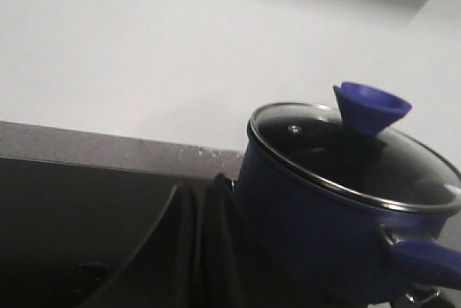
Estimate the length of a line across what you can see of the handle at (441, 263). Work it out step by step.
Actual span ≈ 2.2 cm
Edge pixels: (433, 286), (447, 248)
Apparent span = √((447 - 433)² + (286 - 248)²) = 40 px
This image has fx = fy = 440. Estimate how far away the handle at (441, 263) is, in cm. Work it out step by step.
Distance from the camera = focal length × actual span / apparent span = 440 × 2.2 / 40 = 24.2 cm
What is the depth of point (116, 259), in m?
0.392
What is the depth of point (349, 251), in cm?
29.0
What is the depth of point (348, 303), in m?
0.310
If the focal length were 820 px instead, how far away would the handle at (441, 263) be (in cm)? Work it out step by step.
Distance from the camera = focal length × actual span / apparent span = 820 × 2.2 / 40 = 45.1 cm
